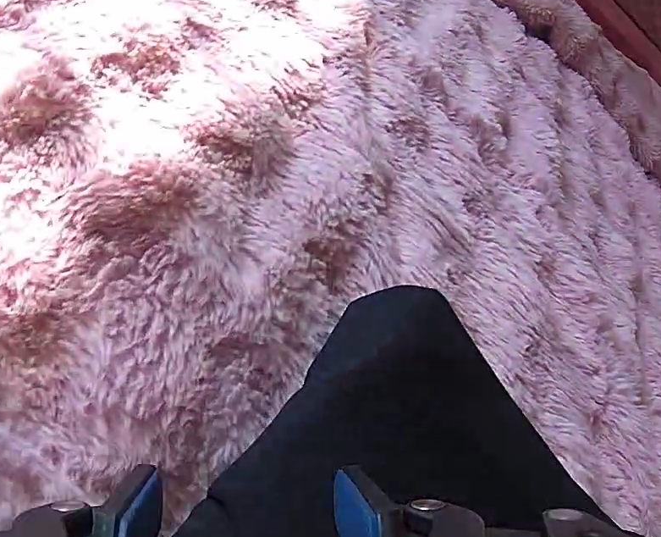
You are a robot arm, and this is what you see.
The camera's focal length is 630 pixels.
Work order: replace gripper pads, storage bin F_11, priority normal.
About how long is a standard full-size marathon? A marathon is about 42.2 kilometres long.
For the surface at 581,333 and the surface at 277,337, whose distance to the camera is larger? the surface at 581,333
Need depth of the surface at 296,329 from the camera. around 24.7 cm
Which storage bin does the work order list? The work order lists storage bin F_11.
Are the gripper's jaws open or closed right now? The gripper is open, with a clear gap between its two jaws.
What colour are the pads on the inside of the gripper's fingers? The pads on the gripper's fingers are blue.
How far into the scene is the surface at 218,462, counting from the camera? around 19.7 cm
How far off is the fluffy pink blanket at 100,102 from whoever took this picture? around 25.2 cm
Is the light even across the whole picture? No, the upper left is brightly lit and washed out, while other parts are dimmer.
